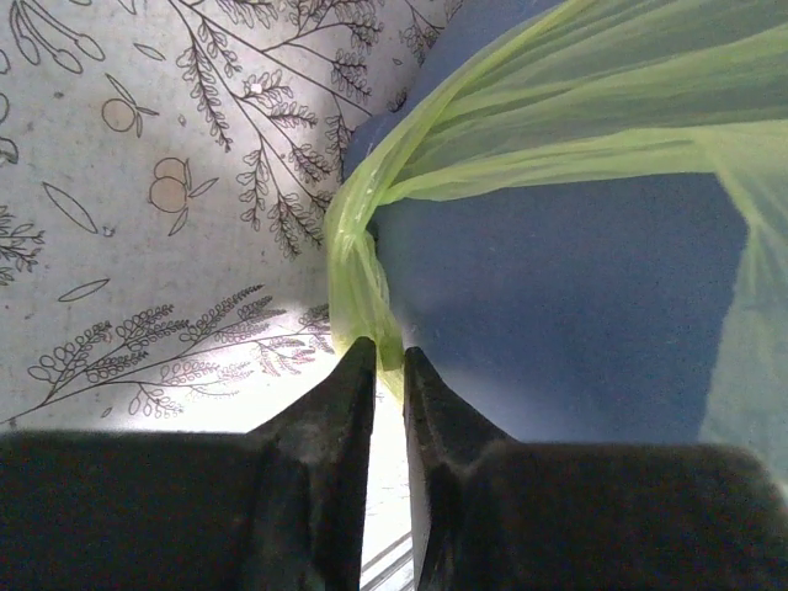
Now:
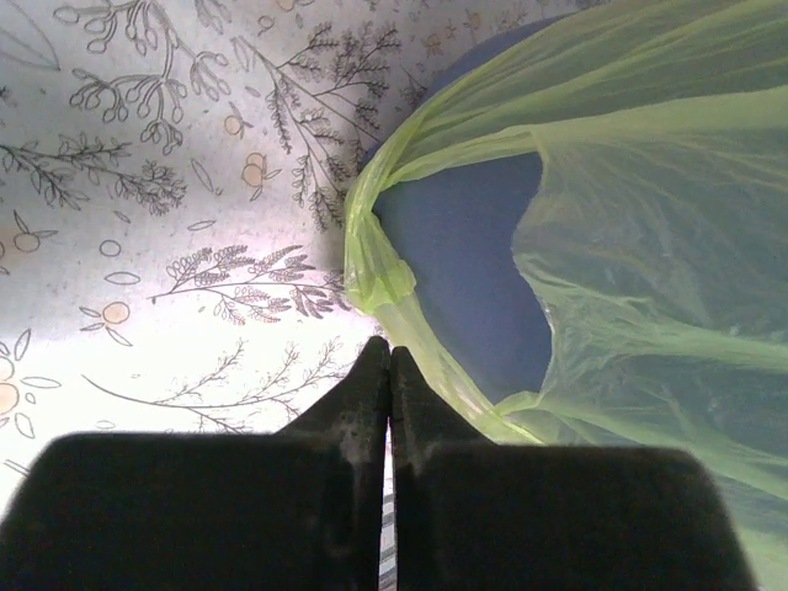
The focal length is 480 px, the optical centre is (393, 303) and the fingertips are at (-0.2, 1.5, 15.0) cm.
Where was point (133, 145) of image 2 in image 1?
out of view
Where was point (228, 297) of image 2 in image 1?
[150, 384]
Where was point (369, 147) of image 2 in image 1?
[357, 124]
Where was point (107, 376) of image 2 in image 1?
out of view
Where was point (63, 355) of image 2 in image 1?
out of view
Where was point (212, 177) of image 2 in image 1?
[92, 210]
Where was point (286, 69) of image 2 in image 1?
[208, 8]
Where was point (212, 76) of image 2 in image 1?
[60, 29]
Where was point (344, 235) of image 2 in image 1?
[325, 261]
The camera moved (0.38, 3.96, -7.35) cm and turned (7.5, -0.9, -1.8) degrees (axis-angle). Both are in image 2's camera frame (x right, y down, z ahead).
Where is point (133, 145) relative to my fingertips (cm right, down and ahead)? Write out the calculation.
Same point in image 1: out of view, so can't triangulate
Estimated depth: about 16.1 cm
Right of the camera: about -8.9 cm
Down from the camera: about -5.4 cm
From the fingertips = (right, down, depth) - fingertips = (-8.9, -5.4, 16.1) - (-0.2, 1.5, 15.0) = (-8.7, -6.9, 1.1) cm
If I closed now, would that point be between the fingertips? no
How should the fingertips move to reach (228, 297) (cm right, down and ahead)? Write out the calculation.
Same point in image 1: (150, 384)
Lens distortion: small
With the camera's turn undone = (150, 384) rotated by (-7.5, 0.9, 1.8) degrees = (149, 442)
Disparity in y = 442 - 297 = 145 px
Pixels from centre = 442 - 303 = 139 px
Depth = (focal length * move down - pixels from centre * move ahead) / disparity = (480 * 3.96 - 139 * (-7.35)) / 145 = (1900.8 - (-1021.65)) / 145 = 2922.45 / 145 = 20.2 cm
Right of the camera = (x - centre x) * depth / focal length = (228 - 393) * 20.2 / 480 = -6.9 cm
Down from the camera = (y - centre y) * depth / focal length = (297 - 303) * 20.2 / 480 = -0.3 cm
From the fingertips = (right, down, depth) - fingertips = (-6.9, -0.3, 20.2) - (-0.2, 1.5, 15.0) = (-6.7, -1.8, 5.2) cm
If I closed now, would that point be between the fingertips? no
